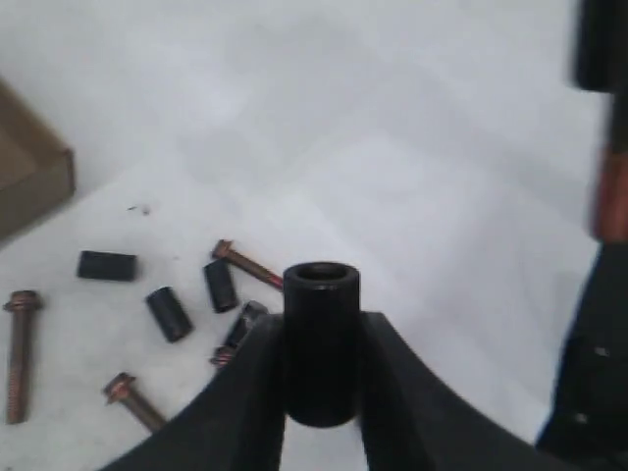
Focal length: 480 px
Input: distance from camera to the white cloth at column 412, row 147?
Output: 494 mm
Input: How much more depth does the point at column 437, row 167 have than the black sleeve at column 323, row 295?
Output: 389 mm
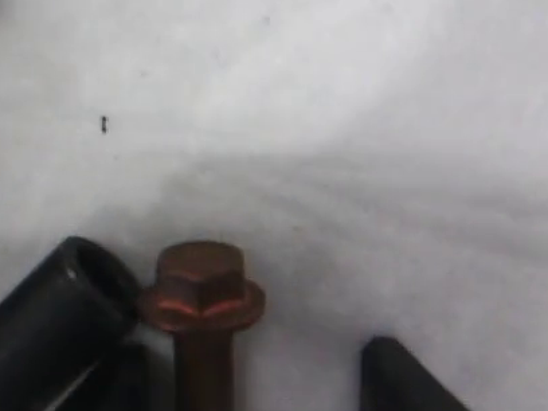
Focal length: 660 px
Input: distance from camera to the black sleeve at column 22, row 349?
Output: 98 mm
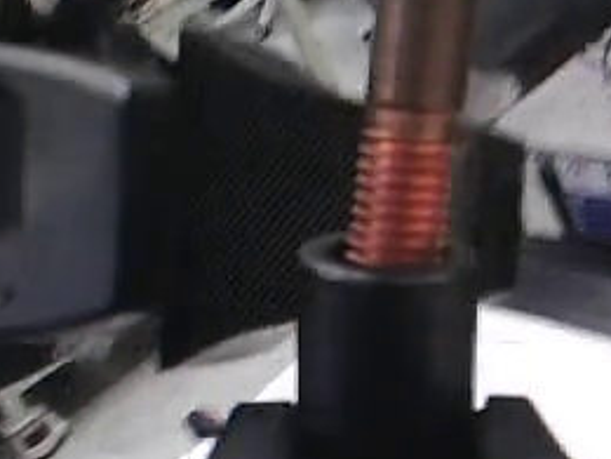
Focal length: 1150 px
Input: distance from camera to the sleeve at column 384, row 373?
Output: 106 mm
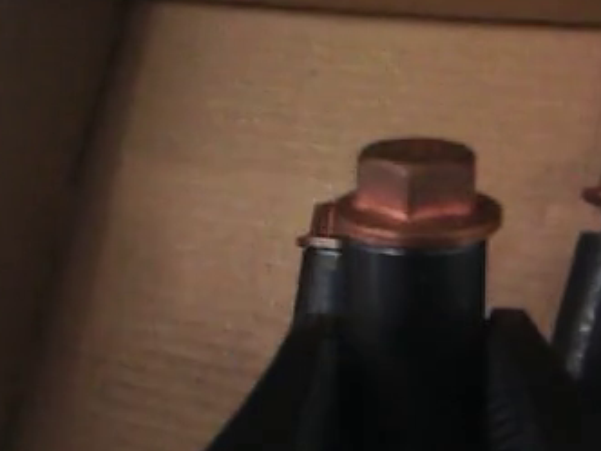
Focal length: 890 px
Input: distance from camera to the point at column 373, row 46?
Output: 224 mm
